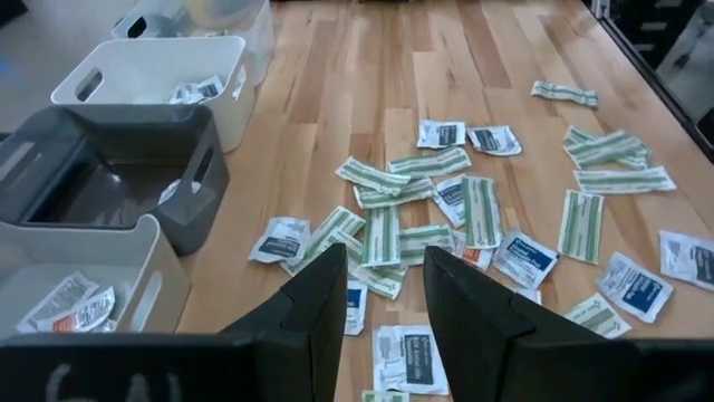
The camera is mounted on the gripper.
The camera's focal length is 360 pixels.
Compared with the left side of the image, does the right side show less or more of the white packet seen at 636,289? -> more
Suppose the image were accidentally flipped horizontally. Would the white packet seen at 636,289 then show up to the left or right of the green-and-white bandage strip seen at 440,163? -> left
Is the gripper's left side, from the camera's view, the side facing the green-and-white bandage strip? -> no
